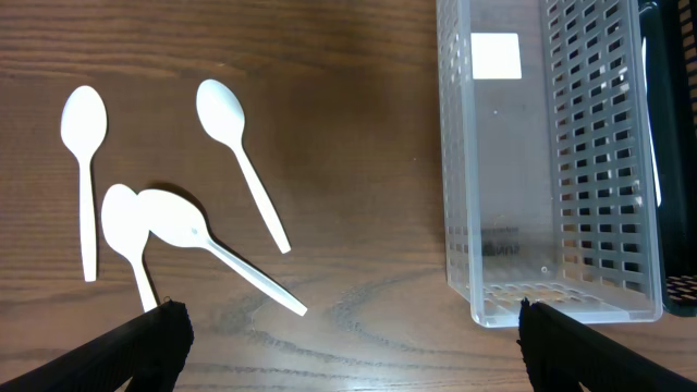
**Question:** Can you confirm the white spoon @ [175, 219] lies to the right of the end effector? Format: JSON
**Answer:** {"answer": false}

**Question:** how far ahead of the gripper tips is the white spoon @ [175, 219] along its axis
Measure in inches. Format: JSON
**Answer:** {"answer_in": 7.4}

